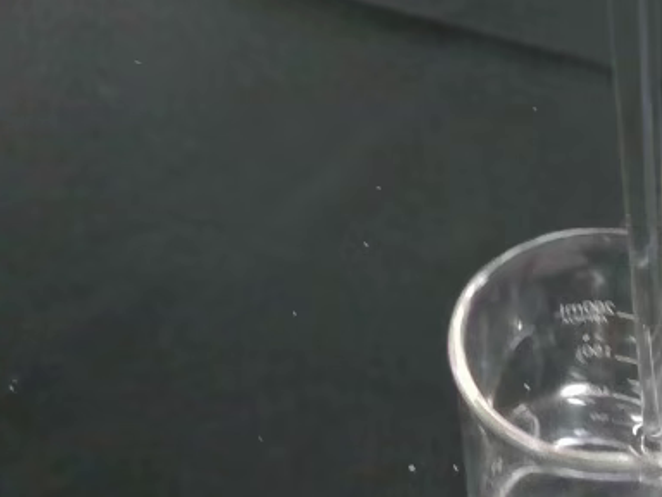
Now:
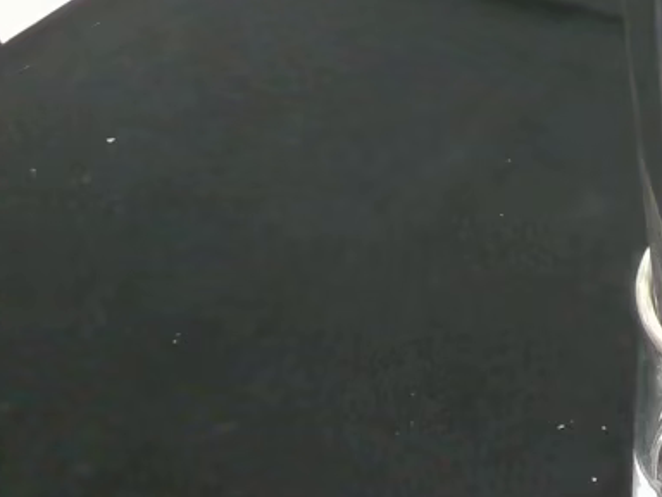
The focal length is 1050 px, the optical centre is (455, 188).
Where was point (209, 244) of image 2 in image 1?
[60, 281]
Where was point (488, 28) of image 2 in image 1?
[367, 49]
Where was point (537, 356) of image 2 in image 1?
[393, 392]
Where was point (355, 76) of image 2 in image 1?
[227, 101]
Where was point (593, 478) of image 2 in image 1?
out of view
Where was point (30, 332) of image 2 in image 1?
out of view
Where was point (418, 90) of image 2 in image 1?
[290, 115]
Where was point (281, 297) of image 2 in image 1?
[132, 337]
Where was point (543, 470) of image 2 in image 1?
out of view
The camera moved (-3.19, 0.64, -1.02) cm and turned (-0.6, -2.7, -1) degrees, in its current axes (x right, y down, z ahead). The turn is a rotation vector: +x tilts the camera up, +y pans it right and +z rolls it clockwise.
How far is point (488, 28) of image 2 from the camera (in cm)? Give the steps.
In image 1: (367, 49)
Lens distortion: small
Without the rotation = (367, 49) rotated by (0.6, 2.7, 1) degrees = (419, 37)
Disparity in x = 419 − 488 = -69 px
Pixels from centre = 419 − 455 = -36 px
Depth = (focal length × move right − pixels from centre × move ahead) / disparity = (1050 × (-3.19) − (-36) × (-1.02)) / (-69) = (-3349.5 − 36.72) / (-69) = -3386.22 / (-69) = 49.1 cm
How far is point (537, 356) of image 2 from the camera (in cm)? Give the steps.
In image 1: (393, 392)
Lens distortion: small
Without the rotation = (393, 392) rotated by (0.6, 2.7, 1) degrees = (439, 380)
Disparity in x = 439 − 537 = -98 px
Pixels from centre = 439 − 455 = -16 px
Depth = (focal length × move right − pixels from centre × move ahead) / disparity = (1050 × (-3.19) − (-16) × (-1.02)) / (-98) = (-3349.5 − 16.32) / (-98) = -3365.82 / (-98) = 34.3 cm
